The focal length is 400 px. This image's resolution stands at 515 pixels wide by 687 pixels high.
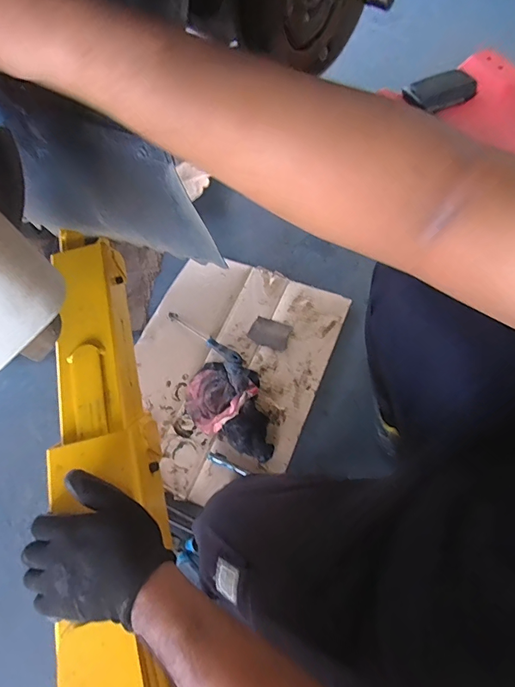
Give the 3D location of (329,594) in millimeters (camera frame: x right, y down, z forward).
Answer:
(85, 295, 481)

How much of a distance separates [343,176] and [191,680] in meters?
0.404

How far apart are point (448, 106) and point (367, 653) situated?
1.369 metres

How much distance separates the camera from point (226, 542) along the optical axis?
0.573m

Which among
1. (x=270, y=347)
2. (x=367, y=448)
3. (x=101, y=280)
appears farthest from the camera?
(x=270, y=347)

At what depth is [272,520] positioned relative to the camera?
1.853 ft

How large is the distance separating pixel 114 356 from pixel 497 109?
1291 mm

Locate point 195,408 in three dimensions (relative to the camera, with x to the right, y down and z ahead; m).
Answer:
(-0.137, 0.145, 0.908)

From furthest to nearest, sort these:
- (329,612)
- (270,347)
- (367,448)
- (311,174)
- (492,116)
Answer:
1. (492,116)
2. (270,347)
3. (367,448)
4. (329,612)
5. (311,174)

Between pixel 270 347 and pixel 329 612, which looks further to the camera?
pixel 270 347

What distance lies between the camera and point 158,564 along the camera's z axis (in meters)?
0.381

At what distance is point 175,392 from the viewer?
3.064 feet

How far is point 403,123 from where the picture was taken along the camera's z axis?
222mm

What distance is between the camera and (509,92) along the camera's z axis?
3.721 ft

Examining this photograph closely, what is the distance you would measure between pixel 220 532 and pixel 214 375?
407mm

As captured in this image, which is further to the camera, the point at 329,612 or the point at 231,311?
the point at 231,311

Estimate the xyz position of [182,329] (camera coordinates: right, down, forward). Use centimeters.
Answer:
(-18.2, -3.5, 98.5)

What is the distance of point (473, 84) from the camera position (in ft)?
3.755

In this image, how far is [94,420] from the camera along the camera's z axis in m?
0.488

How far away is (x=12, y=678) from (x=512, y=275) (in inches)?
40.63

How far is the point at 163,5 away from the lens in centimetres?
28.0

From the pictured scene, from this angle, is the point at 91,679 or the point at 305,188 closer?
the point at 305,188

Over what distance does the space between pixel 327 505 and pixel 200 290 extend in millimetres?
636
